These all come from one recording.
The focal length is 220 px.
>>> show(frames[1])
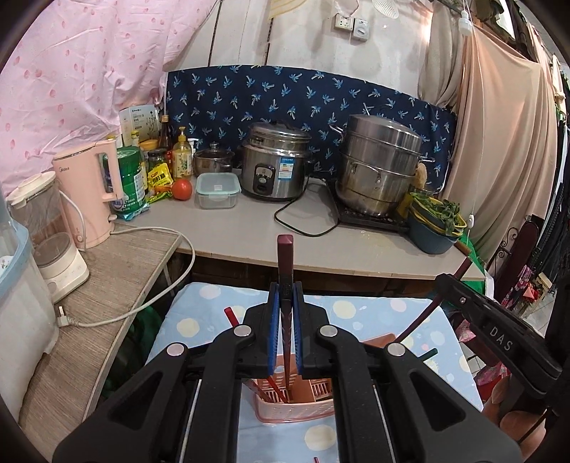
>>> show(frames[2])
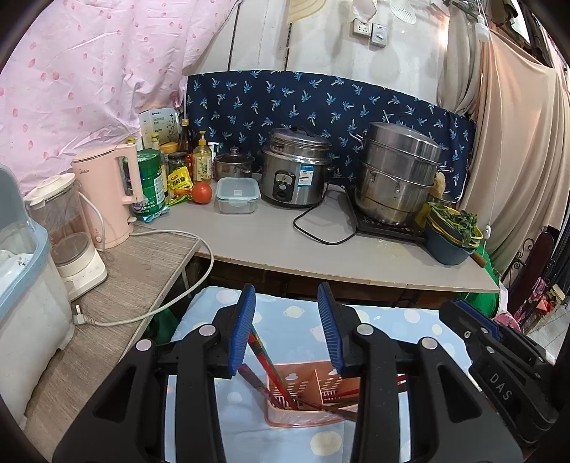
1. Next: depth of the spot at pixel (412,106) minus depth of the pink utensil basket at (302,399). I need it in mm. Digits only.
509
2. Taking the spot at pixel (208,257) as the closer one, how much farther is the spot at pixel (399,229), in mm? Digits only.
156
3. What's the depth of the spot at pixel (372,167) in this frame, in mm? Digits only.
641
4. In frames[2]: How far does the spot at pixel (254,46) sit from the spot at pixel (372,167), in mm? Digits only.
842
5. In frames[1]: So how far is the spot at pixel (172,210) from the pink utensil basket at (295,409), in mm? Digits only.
656
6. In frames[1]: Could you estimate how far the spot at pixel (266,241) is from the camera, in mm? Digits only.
590
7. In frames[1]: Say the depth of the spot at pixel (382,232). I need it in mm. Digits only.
736
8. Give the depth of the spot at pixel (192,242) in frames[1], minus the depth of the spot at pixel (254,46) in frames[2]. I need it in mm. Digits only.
-251
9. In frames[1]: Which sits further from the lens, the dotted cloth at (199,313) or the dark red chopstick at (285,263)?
dotted cloth
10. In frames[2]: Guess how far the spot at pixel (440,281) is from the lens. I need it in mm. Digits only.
539
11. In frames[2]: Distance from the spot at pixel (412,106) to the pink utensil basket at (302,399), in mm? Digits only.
1112
